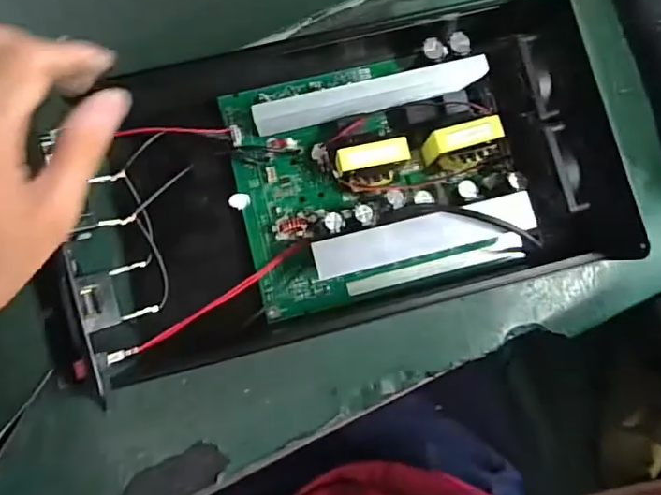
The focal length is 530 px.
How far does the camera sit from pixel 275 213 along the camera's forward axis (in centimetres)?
37.0

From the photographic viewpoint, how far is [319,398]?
1.271 feet

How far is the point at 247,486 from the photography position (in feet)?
1.803

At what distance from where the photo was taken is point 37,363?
14.87 inches

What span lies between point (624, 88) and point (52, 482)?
504 millimetres

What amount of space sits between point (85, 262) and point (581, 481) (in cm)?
111.4

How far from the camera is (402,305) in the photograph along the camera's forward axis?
0.362 metres

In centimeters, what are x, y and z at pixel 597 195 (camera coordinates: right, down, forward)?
(16.2, -3.3, 31.6)

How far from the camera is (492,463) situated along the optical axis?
534 millimetres

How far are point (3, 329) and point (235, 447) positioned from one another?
0.182 metres

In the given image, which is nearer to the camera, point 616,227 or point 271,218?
point 616,227

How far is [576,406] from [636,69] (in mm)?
892

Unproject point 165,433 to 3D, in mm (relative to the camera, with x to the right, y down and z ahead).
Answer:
(-113, 125, 379)

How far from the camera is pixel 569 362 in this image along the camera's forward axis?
111.1cm

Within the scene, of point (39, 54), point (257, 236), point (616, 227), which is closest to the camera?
point (39, 54)

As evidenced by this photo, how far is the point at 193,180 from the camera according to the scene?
15.08 inches

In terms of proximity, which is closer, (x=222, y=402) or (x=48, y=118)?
(x=48, y=118)

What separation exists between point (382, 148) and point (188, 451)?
246 millimetres

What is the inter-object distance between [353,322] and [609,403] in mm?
922

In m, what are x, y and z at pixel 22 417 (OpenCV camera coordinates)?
(-0.208, 0.112, 0.373)

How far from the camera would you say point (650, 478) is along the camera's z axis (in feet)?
3.008

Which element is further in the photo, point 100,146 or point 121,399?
point 121,399

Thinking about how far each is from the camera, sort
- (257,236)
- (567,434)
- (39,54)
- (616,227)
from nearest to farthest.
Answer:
(39,54)
(616,227)
(257,236)
(567,434)
